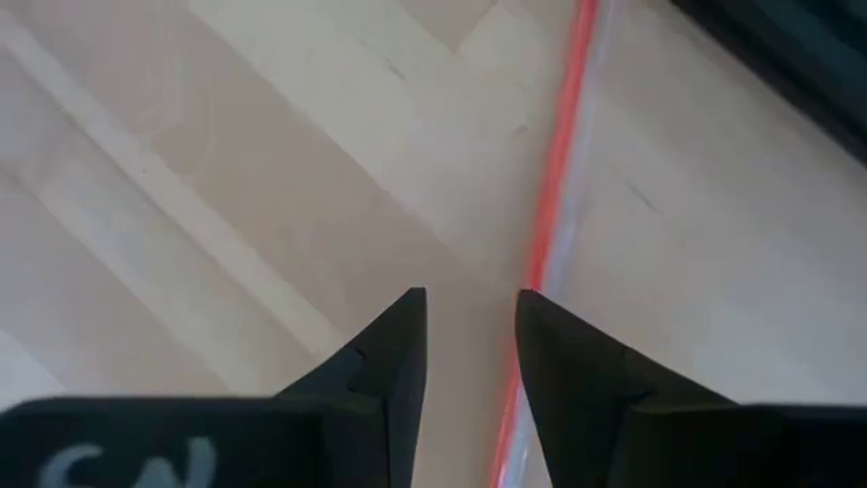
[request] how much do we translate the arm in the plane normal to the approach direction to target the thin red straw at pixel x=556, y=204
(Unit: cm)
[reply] 2.6 centimeters right / 2.1 centimeters up
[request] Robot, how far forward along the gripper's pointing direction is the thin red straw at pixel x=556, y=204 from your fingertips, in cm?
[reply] 2.8 centimeters
